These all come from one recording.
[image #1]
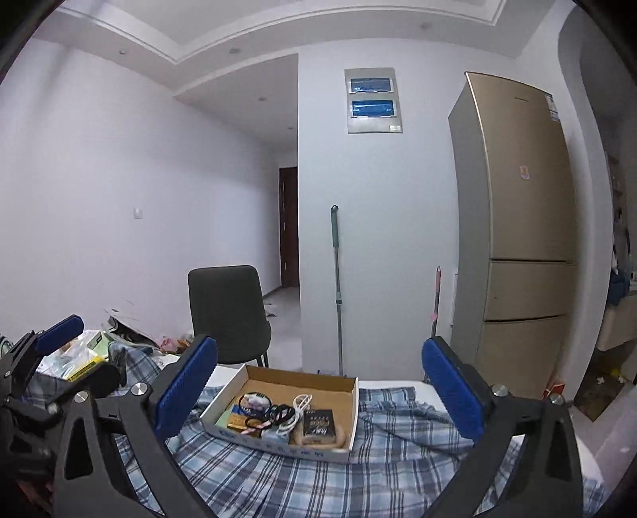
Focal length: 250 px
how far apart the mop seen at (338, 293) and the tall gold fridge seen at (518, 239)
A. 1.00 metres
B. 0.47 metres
A.
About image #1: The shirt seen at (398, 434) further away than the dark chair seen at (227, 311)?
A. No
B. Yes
A.
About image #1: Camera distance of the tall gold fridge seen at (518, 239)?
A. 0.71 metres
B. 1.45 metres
A.
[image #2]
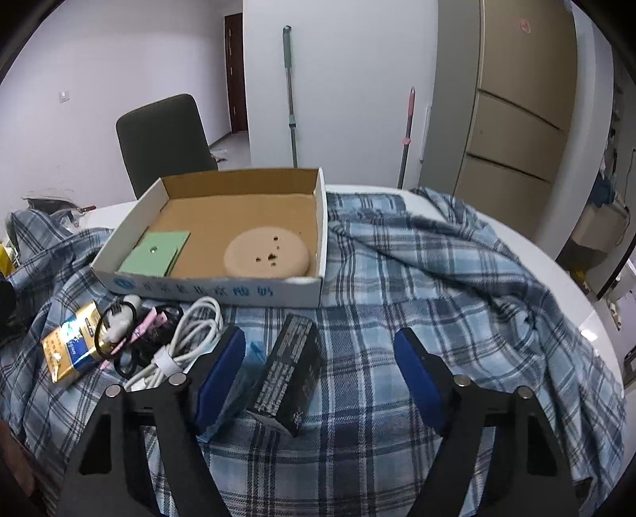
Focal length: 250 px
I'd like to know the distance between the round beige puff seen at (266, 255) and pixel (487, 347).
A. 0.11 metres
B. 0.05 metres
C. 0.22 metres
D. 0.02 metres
C.
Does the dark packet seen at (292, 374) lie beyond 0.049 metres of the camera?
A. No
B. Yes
B.
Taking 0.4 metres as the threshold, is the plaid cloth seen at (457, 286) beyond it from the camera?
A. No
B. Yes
A.
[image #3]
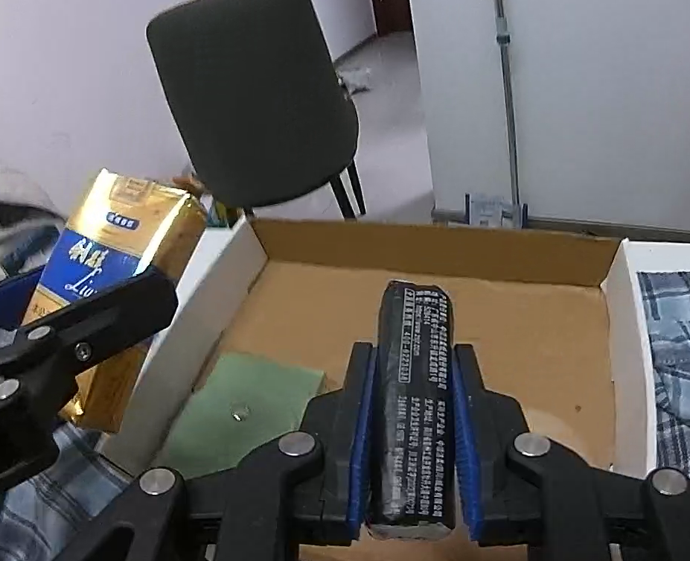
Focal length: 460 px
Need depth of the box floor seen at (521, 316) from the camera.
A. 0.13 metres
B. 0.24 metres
B.
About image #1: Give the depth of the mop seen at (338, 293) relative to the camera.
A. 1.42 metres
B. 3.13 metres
A.
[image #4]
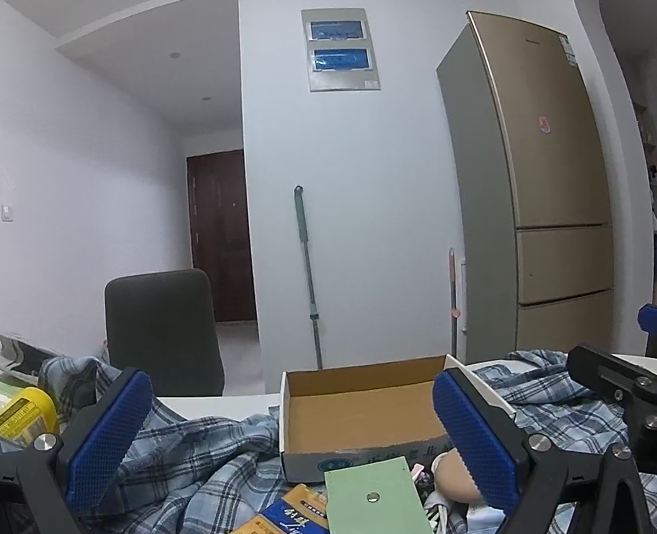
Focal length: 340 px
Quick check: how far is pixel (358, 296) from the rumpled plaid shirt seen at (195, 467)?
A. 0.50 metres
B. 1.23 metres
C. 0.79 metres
B.
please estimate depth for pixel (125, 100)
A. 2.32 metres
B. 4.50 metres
A.
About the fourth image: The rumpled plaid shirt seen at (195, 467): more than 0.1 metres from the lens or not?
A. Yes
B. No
A.
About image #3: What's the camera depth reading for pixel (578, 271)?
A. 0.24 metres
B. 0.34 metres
A.
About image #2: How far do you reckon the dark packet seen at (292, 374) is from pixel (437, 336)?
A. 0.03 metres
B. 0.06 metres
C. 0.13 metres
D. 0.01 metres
C.
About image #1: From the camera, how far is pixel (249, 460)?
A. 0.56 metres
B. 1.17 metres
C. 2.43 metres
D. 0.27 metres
D.
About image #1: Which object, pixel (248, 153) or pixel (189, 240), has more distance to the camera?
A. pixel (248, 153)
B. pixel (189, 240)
A.
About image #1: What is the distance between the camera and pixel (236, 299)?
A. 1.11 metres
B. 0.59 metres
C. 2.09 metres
A.
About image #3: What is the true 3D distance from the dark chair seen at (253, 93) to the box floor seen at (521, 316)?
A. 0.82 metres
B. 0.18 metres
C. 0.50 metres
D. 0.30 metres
A.
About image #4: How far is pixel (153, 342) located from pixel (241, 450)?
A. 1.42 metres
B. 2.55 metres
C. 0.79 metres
C.
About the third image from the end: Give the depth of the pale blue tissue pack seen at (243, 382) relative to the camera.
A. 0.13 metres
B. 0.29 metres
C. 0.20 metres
A.
